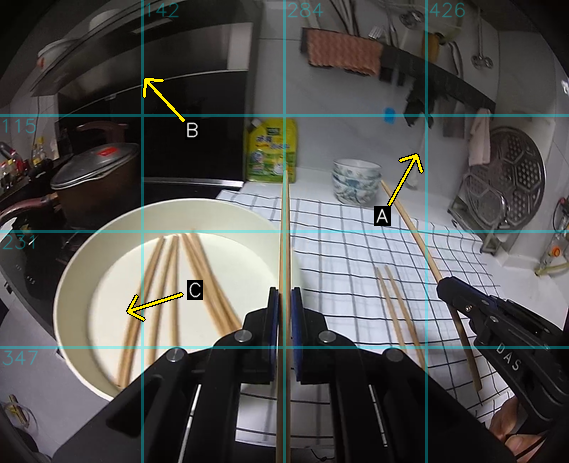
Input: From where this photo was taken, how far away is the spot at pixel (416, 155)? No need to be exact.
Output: Approx. 20 in.
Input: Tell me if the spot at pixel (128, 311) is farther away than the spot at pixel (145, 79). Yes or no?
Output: No.
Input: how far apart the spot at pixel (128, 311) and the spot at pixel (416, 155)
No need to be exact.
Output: Approx. 29 in.
